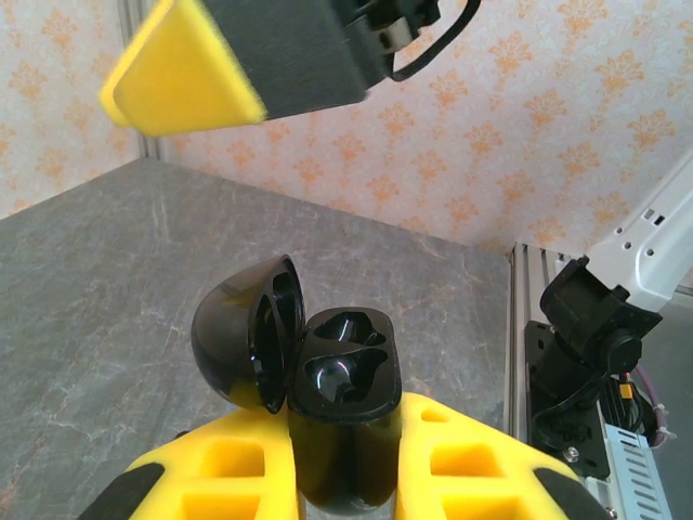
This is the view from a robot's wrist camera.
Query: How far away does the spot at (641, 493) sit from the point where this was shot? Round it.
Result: It's 0.38 m away.
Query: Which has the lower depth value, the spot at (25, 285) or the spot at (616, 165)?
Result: That would be the spot at (25, 285).
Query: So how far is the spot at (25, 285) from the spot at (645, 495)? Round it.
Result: Roughly 0.68 m in a straight line.
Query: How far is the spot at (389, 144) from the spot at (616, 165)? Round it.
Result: It comes to 0.34 m.
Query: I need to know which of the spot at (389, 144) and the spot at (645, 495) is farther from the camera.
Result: The spot at (389, 144) is deeper.
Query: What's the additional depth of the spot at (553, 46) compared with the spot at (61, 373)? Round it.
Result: 0.17 m behind.
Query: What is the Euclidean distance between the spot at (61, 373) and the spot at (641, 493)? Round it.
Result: Best guess: 0.55 m.
